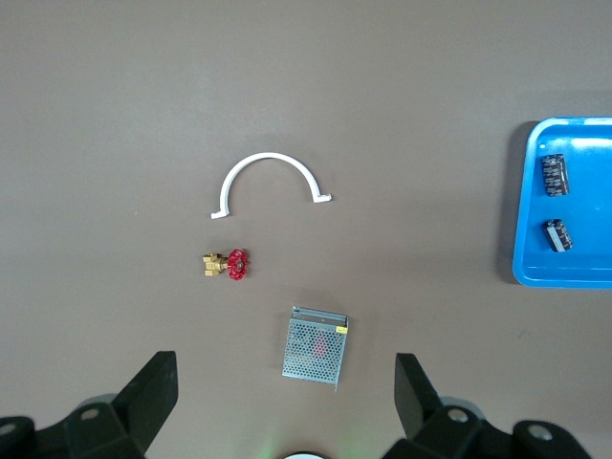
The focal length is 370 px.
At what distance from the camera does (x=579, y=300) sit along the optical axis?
623 millimetres

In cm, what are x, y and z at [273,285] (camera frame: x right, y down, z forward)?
(-6.2, 9.1, 65.3)

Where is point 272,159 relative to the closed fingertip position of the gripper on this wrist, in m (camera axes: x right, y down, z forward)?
(-0.050, -0.184, 0.445)

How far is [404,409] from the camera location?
13.7 cm

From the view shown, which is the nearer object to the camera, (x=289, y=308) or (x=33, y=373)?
(x=289, y=308)

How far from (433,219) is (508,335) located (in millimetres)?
248

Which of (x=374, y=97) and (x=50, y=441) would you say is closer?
(x=50, y=441)

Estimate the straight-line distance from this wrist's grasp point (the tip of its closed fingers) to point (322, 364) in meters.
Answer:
0.516

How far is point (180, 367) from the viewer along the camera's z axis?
697 mm

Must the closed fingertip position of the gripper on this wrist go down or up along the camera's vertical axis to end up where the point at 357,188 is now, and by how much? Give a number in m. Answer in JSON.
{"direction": "up", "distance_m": 0.136}

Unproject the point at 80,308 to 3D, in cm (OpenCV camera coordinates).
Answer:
(-42.6, 14.0, 68.6)

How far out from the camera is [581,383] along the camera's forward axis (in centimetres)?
65.2

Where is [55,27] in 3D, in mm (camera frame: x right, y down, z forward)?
(-405, -331, 589)

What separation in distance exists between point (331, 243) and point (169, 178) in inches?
11.63

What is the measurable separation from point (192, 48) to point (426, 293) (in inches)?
21.91

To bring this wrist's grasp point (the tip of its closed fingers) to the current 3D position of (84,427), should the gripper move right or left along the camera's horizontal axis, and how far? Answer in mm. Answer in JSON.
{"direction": "left", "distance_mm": 50}

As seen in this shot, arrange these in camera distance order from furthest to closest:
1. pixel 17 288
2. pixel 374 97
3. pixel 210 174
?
1. pixel 17 288
2. pixel 210 174
3. pixel 374 97

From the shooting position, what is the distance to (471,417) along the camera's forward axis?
0.103 metres

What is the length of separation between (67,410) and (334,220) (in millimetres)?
653

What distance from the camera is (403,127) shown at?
1.923 ft

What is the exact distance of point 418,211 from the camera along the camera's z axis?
0.611 m

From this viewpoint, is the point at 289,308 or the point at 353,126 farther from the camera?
the point at 289,308

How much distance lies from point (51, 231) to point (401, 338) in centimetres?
65.5

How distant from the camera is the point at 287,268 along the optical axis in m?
0.645

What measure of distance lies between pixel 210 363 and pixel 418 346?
1.254ft

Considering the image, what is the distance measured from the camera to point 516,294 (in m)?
0.628

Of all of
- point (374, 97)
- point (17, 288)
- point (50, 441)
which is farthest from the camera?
point (17, 288)
